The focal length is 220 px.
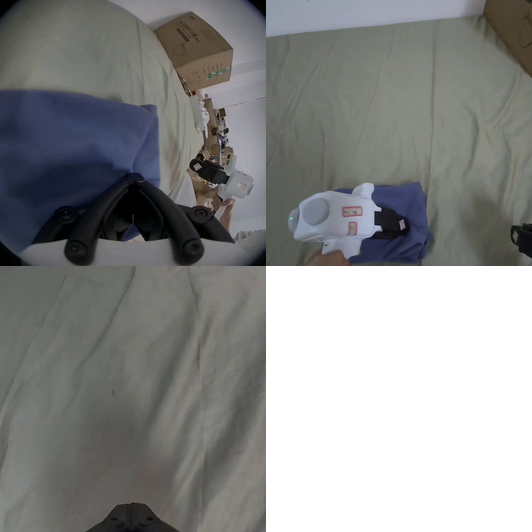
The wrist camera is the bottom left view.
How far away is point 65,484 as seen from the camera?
0.167 metres

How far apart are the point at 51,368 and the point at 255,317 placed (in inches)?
9.29

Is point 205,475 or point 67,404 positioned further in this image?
point 67,404

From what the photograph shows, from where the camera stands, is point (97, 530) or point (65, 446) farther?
point (65, 446)

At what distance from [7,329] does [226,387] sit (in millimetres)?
351

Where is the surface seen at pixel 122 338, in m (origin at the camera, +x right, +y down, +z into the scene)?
(-0.011, -0.066, 0.234)

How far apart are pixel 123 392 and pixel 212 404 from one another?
79 millimetres

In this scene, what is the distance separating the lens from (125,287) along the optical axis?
29.1cm

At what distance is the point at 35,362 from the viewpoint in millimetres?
254

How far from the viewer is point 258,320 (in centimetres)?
20.5

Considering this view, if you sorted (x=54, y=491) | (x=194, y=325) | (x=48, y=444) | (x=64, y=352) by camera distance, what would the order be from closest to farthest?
1. (x=54, y=491)
2. (x=48, y=444)
3. (x=194, y=325)
4. (x=64, y=352)

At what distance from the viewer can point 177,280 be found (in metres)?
0.271

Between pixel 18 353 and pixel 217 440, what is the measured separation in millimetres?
273

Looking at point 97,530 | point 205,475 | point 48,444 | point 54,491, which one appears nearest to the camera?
point 97,530

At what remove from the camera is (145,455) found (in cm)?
16.4

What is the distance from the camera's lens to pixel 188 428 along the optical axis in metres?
0.166

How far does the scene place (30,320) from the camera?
12.52 inches

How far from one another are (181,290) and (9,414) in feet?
0.846

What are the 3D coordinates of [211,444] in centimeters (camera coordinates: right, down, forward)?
(5.9, 3.3, 15.5)

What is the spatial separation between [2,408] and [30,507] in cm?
12.7

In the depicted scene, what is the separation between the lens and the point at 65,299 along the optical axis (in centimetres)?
31.7

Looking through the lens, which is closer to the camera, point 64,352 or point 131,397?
point 131,397

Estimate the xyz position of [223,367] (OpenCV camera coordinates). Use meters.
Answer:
(0.081, -0.029, 0.186)
